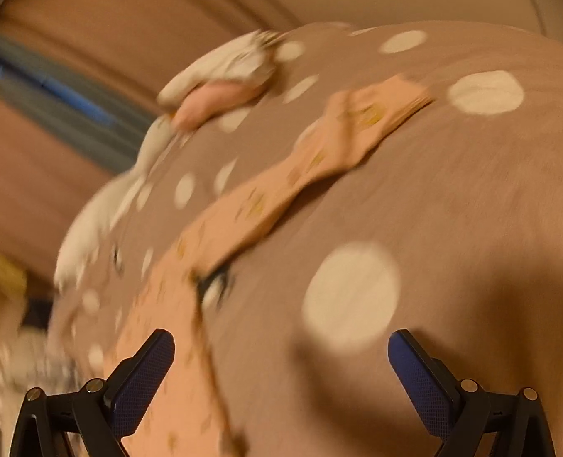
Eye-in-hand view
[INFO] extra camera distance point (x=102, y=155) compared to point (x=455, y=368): 103.7 centimeters.
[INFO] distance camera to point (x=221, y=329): 21.7 centimeters.
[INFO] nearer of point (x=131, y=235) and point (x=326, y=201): Point (x=326, y=201).
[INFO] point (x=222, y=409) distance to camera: 16.7 centimeters.
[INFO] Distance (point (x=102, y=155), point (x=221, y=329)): 139.0 centimeters.
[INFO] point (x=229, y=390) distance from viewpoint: 17.3 centimeters.
